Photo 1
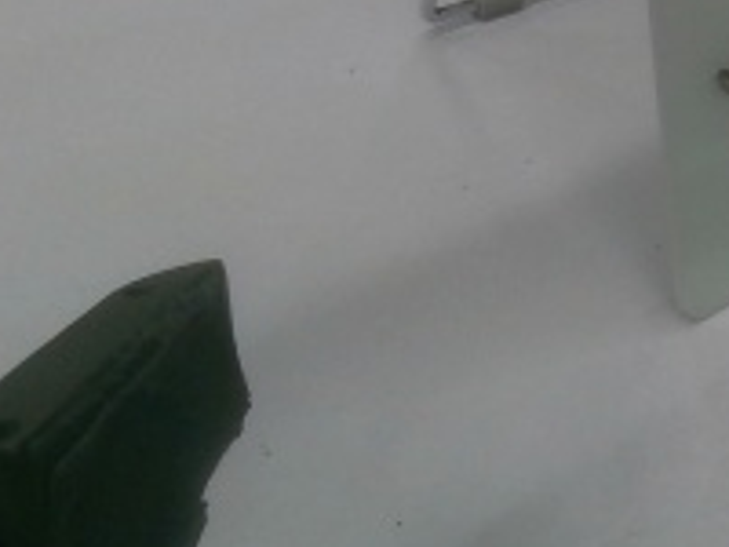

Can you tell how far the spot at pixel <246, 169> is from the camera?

Approximately 22.6 centimeters

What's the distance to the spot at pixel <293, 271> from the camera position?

Approximately 19.8 centimeters

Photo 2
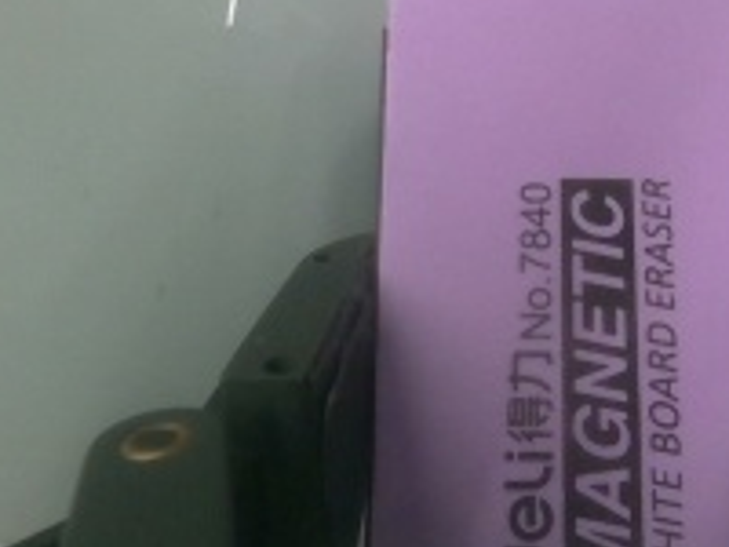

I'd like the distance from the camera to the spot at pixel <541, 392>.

Approximately 7.8 centimeters

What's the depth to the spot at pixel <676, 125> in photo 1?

Approximately 15.3 centimeters

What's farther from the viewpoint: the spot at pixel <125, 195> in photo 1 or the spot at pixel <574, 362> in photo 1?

The spot at pixel <125, 195> in photo 1

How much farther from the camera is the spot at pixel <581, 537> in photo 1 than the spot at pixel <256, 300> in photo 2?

3.2 centimeters

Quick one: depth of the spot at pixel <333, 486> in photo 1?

Approximately 15.8 centimeters

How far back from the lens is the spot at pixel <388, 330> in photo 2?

Approximately 8.3 centimeters

